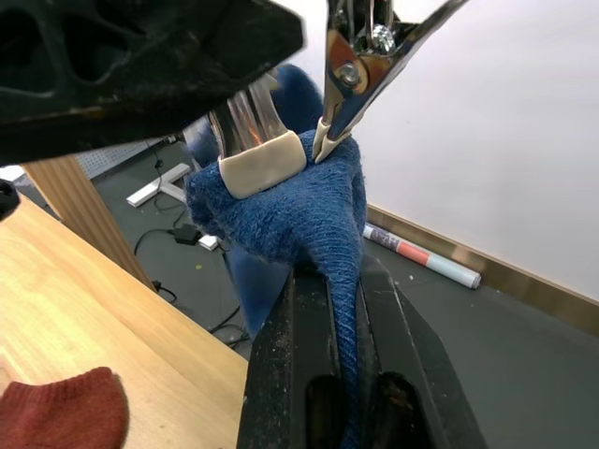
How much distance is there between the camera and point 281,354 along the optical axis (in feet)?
0.20

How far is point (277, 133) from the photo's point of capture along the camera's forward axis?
95 millimetres

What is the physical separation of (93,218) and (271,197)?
0.40 metres

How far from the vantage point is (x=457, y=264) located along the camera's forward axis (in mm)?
1009

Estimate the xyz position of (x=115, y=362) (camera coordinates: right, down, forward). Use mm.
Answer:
(-131, 99, 255)

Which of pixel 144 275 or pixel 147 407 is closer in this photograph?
pixel 147 407

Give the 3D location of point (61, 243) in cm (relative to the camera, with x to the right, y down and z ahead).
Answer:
(-23.8, 2.1, 35.6)

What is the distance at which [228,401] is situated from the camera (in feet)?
0.74

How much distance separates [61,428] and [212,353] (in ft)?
0.32

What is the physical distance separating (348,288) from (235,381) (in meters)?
0.19

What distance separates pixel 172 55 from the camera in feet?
0.20

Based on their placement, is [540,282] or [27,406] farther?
[540,282]

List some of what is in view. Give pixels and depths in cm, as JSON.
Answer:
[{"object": "blue sock", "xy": [300, 201], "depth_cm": 8.8}]

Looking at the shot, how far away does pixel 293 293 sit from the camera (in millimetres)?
72

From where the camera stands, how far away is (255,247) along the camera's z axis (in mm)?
91

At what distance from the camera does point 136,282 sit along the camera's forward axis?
1.011 feet

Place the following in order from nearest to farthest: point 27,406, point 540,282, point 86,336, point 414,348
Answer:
point 414,348
point 27,406
point 86,336
point 540,282

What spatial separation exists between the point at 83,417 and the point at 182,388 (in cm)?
6.1
